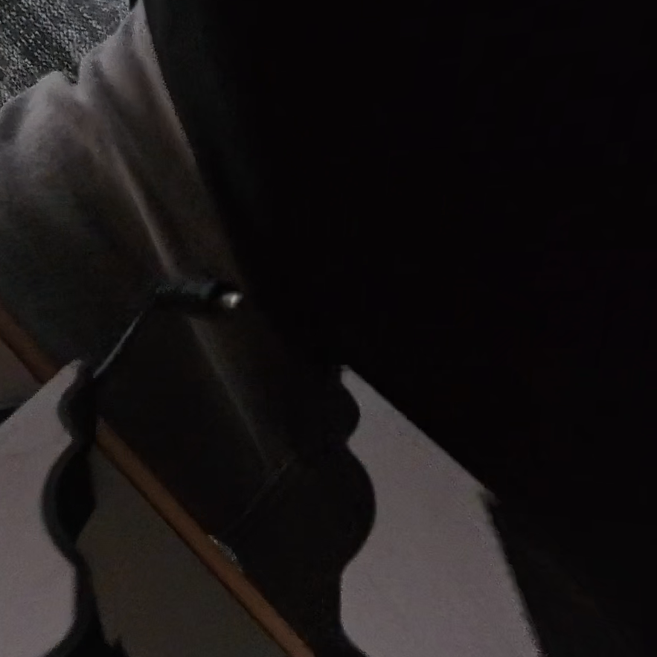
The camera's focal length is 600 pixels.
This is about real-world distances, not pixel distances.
the spot at pixel <518, 264> / the spot at pixel <629, 349> distance: 3 cm
estimated depth of the spot at pixel <146, 638>: 15 cm
the spot at pixel <518, 264> camera depth: 16 cm
spatial distance the spot at pixel <362, 607> to the spot at pixel <242, 130>: 16 cm
range to the spot at pixel <72, 614>: 6 cm
the spot at pixel <146, 638> to the spot at pixel <12, 409> straight line: 7 cm
closer to viewer the spot at pixel <629, 349> vs the spot at pixel <242, 130>: The spot at pixel <629, 349>
